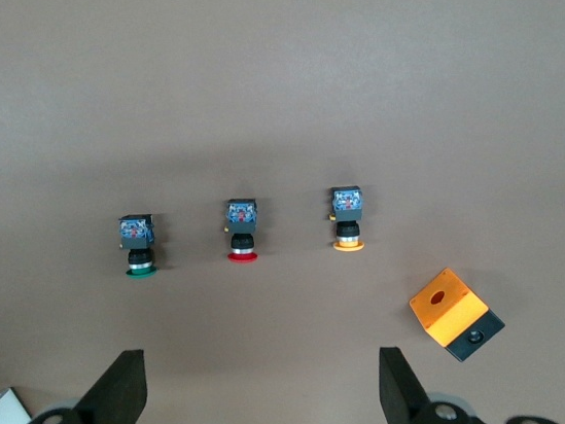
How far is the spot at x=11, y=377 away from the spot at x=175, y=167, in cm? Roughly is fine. Approx. 41 centimeters
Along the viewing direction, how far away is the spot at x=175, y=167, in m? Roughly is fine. Approx. 0.51 meters
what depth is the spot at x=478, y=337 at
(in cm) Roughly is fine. Approx. 47 centimeters
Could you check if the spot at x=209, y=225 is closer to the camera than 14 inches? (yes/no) No
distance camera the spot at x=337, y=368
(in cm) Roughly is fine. Approx. 57 centimeters
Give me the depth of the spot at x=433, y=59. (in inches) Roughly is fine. Approx. 18 inches
